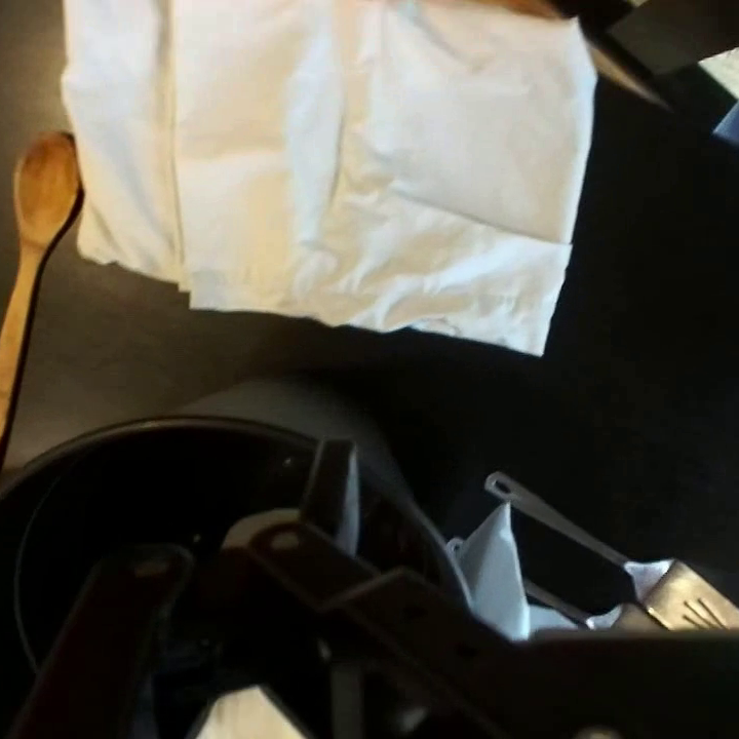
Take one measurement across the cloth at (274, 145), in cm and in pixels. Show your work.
True size: about 37.3 cm
Opposite edges: (71, 118), (580, 187)
Size in pixels = sqrt((580 - 71)^2 + (187 - 118)^2) = 514 px
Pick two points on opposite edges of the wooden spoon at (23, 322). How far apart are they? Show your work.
True size: about 25.6 cm
Opposite edges: (4, 435), (56, 133)
Size in pixels = sqrt((56 - 4)^2 + (435 - 133)^2) = 306 px
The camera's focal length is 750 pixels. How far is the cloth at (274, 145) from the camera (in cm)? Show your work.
Distance = focal length * true size / size in pixels = 750 * 37.3 / 514 = 54.4 cm
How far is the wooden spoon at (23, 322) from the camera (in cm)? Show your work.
Distance = focal length * true size / size in pixels = 750 * 25.6 / 306 = 62.7 cm
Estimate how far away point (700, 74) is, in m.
1.176
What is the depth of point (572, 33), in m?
0.536
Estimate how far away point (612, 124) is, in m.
0.568
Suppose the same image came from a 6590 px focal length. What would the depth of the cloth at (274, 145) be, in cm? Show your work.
Distance = focal length * true size / size in pixels = 6590 * 37.3 / 514 = 478.2 cm
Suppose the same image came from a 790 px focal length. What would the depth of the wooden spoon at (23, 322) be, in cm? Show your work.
Distance = focal length * true size / size in pixels = 790 * 25.6 / 306 = 66.1 cm
